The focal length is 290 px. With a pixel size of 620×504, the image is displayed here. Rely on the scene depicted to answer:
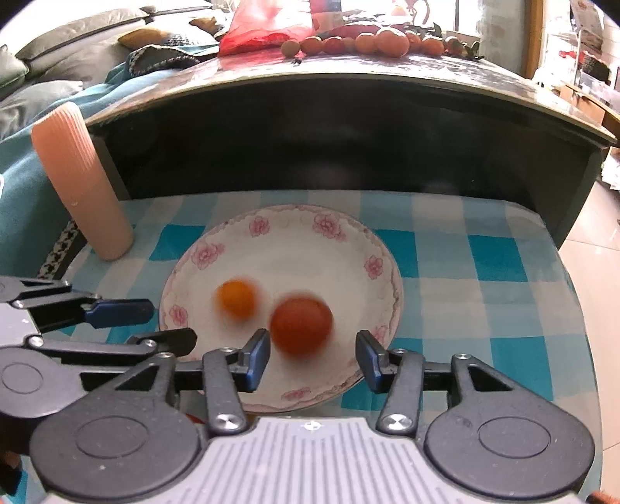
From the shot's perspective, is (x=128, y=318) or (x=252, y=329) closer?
(x=128, y=318)

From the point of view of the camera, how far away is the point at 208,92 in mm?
223

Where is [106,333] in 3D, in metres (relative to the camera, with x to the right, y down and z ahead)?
(-0.197, 0.062, 0.223)

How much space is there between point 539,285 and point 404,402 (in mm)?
238

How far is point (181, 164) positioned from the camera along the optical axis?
0.306m

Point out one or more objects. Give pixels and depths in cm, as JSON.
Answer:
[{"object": "dark table", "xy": [341, 128], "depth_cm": 24.8}, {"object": "red plastic bag", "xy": [267, 27], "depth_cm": 48.3}, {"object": "ribbed peach cylinder", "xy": [83, 182], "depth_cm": 20.7}, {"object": "blue-and-white checked cloth", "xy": [484, 271], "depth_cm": 22.7}]

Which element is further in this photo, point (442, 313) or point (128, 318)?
point (442, 313)

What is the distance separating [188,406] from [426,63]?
42.2cm

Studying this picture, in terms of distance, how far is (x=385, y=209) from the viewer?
0.284 m

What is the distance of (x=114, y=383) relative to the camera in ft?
0.208

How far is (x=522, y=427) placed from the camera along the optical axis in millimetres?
45

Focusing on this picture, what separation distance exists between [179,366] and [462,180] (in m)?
0.299

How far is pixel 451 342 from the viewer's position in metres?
0.193

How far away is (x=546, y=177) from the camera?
229 millimetres

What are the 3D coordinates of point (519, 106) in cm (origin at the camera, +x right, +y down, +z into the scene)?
(18.4, -14.4, 17.4)

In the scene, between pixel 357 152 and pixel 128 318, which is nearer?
pixel 128 318

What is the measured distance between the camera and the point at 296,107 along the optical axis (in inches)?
9.24

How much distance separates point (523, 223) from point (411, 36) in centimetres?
35.3
